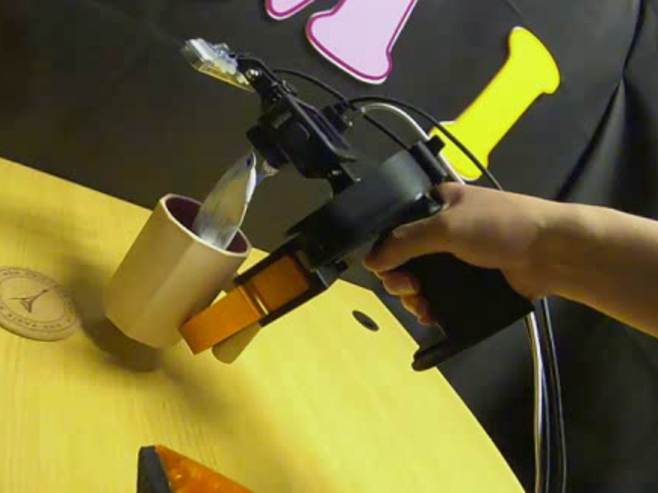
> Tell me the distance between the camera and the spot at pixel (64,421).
24.7 centimeters
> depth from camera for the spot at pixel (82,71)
47.3 centimeters
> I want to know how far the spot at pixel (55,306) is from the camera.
34.2 centimeters
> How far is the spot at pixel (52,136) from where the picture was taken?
51.8 centimeters
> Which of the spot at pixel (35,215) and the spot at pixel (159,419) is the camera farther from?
the spot at pixel (35,215)
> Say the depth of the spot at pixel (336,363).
60.1 centimeters
